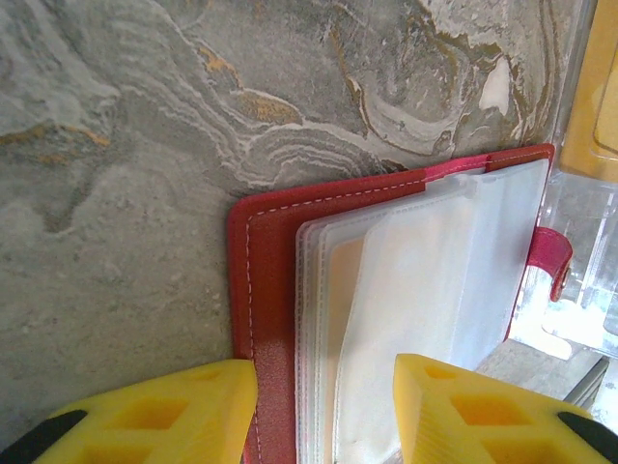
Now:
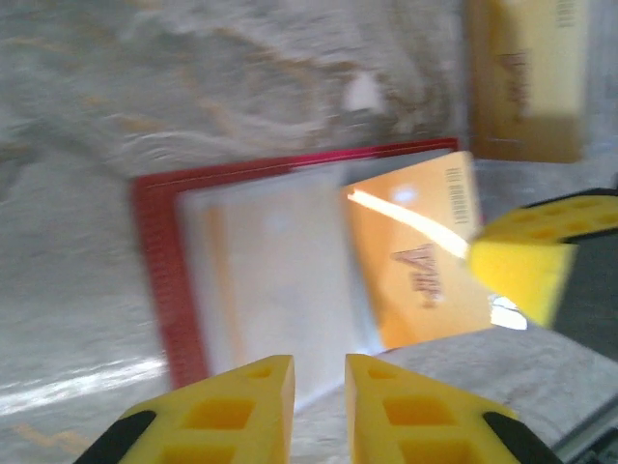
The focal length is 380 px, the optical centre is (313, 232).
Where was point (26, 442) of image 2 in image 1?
out of view
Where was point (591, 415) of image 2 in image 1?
hidden
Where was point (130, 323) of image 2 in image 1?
hidden
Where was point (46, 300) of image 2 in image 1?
[115, 373]
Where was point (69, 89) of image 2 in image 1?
[185, 40]
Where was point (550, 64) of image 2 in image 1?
out of view
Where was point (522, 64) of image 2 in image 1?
out of view
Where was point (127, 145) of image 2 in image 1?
[252, 140]
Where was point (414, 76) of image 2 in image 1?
[539, 72]
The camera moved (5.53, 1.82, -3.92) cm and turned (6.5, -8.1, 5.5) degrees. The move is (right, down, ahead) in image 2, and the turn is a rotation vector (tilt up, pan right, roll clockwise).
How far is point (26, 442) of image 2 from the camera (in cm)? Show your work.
Same point in image 1: out of view, so can't triangulate
Depth ≈ 11.6 cm
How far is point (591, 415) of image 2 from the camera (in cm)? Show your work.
Same point in image 1: hidden, so can't triangulate
Depth ≈ 40.4 cm
